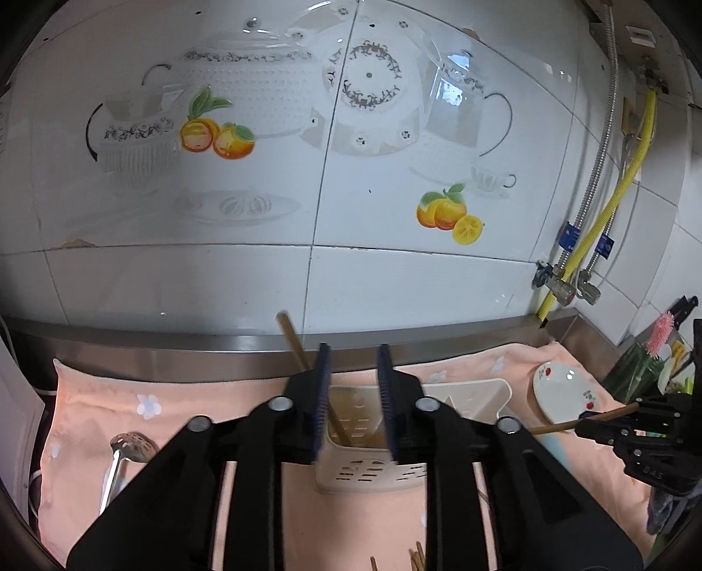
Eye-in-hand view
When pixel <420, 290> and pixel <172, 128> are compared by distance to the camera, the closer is pixel <172, 128>.
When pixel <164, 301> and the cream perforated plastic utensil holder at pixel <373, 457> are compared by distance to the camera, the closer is the cream perforated plastic utensil holder at pixel <373, 457>.
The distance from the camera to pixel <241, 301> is twenty-six centimetres.
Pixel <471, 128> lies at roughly twenty-two centimetres from the camera.
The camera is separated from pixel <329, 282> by twenty-eight centimetres.
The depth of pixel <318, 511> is twenty-two centimetres.
